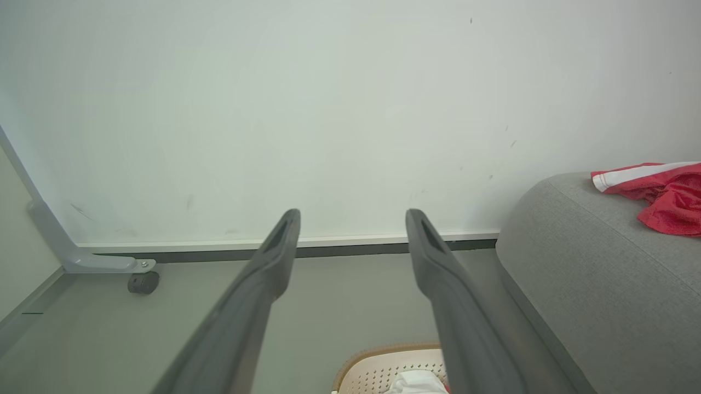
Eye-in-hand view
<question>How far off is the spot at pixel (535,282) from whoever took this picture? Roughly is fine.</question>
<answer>Approximately 54 centimeters.</answer>
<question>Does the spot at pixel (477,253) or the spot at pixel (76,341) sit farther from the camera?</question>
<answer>The spot at pixel (477,253) is farther.</answer>
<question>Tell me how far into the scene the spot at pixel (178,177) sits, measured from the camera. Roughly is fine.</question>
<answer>It's 62 centimeters away.</answer>
